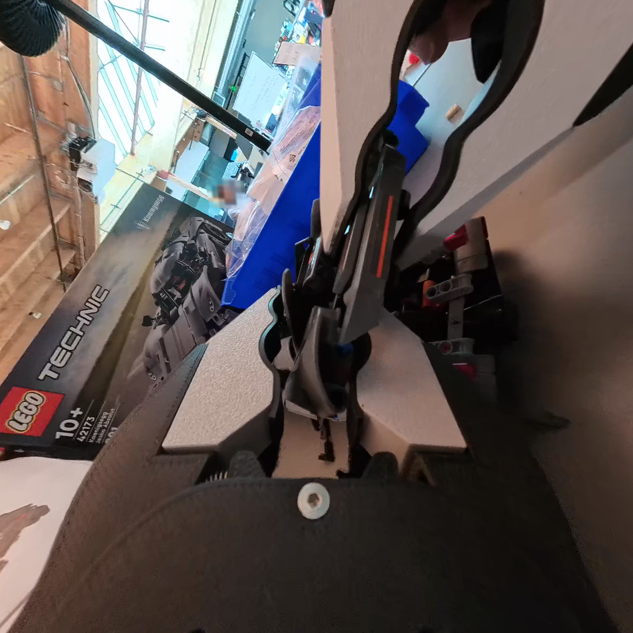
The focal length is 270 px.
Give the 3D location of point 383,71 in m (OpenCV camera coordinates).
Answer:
(0.017, -0.064, 0.069)

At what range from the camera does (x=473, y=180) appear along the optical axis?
0.251ft

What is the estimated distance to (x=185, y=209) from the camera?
1.484 ft

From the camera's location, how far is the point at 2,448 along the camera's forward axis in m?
0.237

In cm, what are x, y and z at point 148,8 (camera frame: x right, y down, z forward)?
(-261.3, -477.8, 412.3)

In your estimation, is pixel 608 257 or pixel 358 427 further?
pixel 608 257

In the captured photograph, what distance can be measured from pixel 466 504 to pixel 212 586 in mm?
47

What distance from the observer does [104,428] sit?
0.276 m

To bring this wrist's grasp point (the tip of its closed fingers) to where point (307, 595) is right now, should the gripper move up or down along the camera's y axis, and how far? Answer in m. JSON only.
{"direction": "down", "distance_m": 0.056}

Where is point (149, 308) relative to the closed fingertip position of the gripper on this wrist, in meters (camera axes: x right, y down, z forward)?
(-0.220, 0.005, 0.199)

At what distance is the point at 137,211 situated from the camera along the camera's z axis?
401mm

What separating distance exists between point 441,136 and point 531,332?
0.211 meters

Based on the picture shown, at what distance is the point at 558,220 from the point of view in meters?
0.139

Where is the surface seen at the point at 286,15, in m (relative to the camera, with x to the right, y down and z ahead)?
(-0.492, -4.857, 4.283)

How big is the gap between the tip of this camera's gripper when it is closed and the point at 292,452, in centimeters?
19.9

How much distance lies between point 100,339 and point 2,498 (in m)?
0.165

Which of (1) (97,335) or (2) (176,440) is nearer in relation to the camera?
(2) (176,440)

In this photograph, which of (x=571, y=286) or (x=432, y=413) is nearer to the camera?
(x=432, y=413)

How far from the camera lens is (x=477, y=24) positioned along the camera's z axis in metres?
0.083

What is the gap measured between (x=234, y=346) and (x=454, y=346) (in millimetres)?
101

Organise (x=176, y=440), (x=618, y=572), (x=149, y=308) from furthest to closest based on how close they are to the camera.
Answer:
(x=149, y=308) > (x=618, y=572) > (x=176, y=440)

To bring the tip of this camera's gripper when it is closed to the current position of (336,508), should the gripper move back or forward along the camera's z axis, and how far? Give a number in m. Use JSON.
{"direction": "back", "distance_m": 0.103}

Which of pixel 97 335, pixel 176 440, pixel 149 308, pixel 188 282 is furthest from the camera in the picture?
pixel 188 282

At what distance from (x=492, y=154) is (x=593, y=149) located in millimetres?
122

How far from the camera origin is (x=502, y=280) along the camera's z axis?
154 millimetres

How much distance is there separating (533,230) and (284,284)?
0.145 m

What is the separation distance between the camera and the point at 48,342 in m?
0.280
